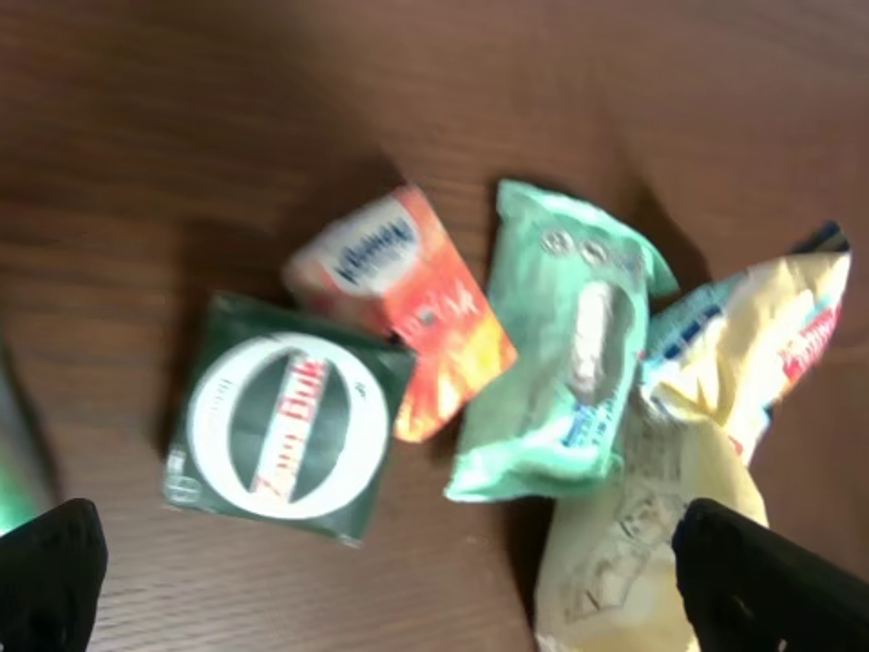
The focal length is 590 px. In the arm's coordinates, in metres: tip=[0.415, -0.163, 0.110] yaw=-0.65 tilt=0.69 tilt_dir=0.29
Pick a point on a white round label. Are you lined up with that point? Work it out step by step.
White round label: at (283, 421)
Going straight down, the gripper lands at: (256, 466)
Error right in the image ≈ 0.006 m
Error up in the image ≈ 0.013 m
Image right, in the arm's axes = (cos(yaw), sin(yaw)) = (cos(-0.65), sin(-0.65)) = (0.796, -0.605)
Image up, in the arm's axes = (-sin(yaw), cos(yaw)) = (0.605, 0.796)
Move = error right · image right + error up · image up = 0.006 · (0.796, -0.605) + 0.013 · (0.605, 0.796) = (0.013, 0.007) m
New position = tip + move = (0.415, -0.163) + (0.013, 0.007) = (0.428, -0.156) m
Distance to move = √(0.013² + 0.007²) = 0.015 m
Lined up (within 0.02 m)? 0.015 < 0.02, so yes
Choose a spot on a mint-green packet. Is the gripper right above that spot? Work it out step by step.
Mint-green packet: at (562, 345)
Going straight down, the gripper lands at: (256, 466)
Error right in the image ≈ 0.106 m
Error up in the image ≈ 0.039 m
Image right, in the arm's axes = (cos(yaw), sin(yaw)) = (cos(-0.65), sin(-0.65)) = (0.796, -0.605)
Image up, in the arm's axes = (-sin(yaw), cos(yaw)) = (0.605, 0.796)
Move = error right · image right + error up · image up = 0.106 · (0.796, -0.605) + 0.039 · (0.605, 0.796) = (0.108, -0.033) m
New position = tip + move = (0.415, -0.163) + (0.108, -0.033) = (0.523, -0.196) m
Distance to move = √(0.108² + (-0.033)²) = 0.113 m
Lined up (within 0.02 m)? 0.113 ≥ 0.02, so no
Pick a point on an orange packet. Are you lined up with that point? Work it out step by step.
Orange packet: at (408, 297)
Going straight down, the gripper lands at: (256, 466)
Error right in the image ≈ 0.048 m
Error up in the image ≈ 0.052 m
Image right, in the arm's axes = (cos(yaw), sin(yaw)) = (cos(-0.65), sin(-0.65)) = (0.796, -0.605)
Image up, in the arm's axes = (-sin(yaw), cos(yaw)) = (0.605, 0.796)
Move = error right · image right + error up · image up = 0.048 · (0.796, -0.605) + 0.052 · (0.605, 0.796) = (0.070, 0.012) m
New position = tip + move = (0.415, -0.163) + (0.070, 0.012) = (0.485, -0.151) m
Distance to move = √(0.070² + 0.012²) = 0.071 m
Lined up (within 0.02 m)? 0.071 ≥ 0.02, so no
